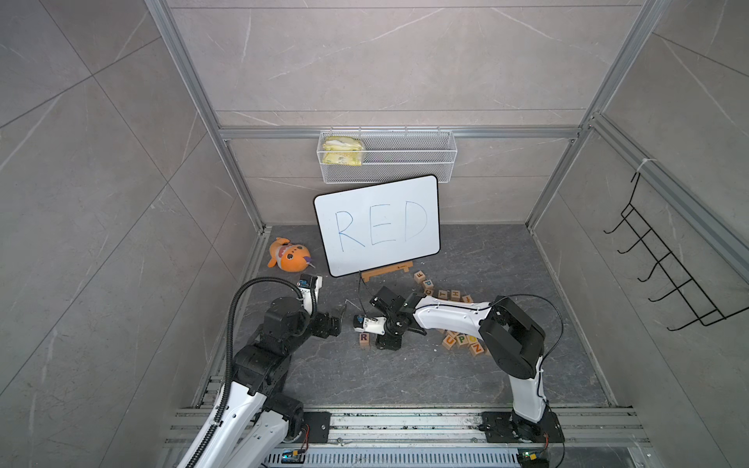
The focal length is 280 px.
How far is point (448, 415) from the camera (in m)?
0.78
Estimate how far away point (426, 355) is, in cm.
87.8
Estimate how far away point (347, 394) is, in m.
0.81
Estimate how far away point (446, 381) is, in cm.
83.2
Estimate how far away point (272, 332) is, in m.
0.53
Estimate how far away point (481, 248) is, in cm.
115.4
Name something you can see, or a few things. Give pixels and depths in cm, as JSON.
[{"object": "metal base rail", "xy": [325, 433], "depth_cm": 74.5}, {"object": "wooden easel stand", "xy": [406, 266], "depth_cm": 104.0}, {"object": "wooden block letter U", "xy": [449, 341], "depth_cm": 87.5}, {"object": "white dry-erase board", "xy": [368, 227], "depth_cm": 95.3}, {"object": "orange plush toy", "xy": [292, 257], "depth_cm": 101.2}]
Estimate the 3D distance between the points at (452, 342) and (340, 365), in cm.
34.9
